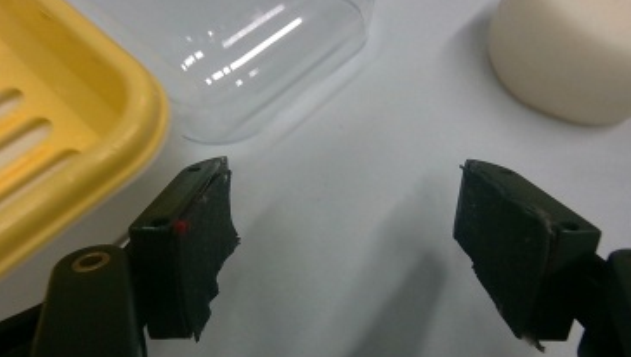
<question>camera to the lid seen at (229, 44) longer than camera to the spot at pixel (84, 123)?</question>
<answer>Yep</answer>
<question>camera to the spot at pixel (460, 12) longer than camera to the soap seen at (590, 38)?</question>
<answer>Yep</answer>
<question>camera to the spot at pixel (274, 349) longer than camera to the spot at pixel (427, 184)?</question>
<answer>Nope</answer>
<question>camera to the dish seen at (19, 130) longer than camera to the spot at pixel (247, 38)?</question>
<answer>Nope</answer>
<question>camera to the spot at pixel (541, 321) longer than camera to the spot at pixel (165, 47)?</question>
<answer>Nope</answer>
<question>Next, the distance between the lid seen at (229, 44) and the soap seen at (590, 38). (in metres) Leave out the unit.</question>
<answer>0.125</answer>
